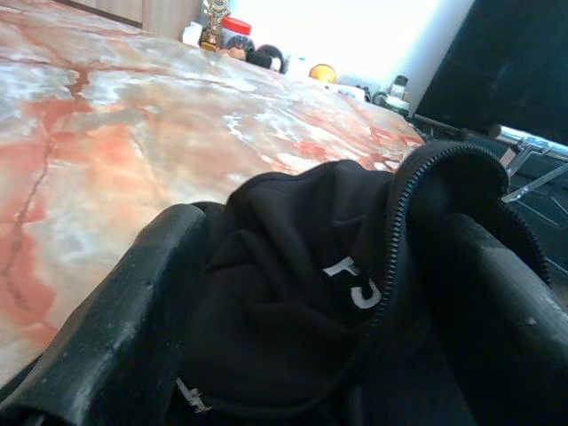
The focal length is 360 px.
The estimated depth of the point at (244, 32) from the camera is 1.15 m.
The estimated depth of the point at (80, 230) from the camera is 0.19 m.
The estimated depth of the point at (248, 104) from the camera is 0.45 m.
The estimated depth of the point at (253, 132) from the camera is 0.37 m.
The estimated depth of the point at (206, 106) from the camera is 0.39 m.
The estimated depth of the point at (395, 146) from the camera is 0.51 m.
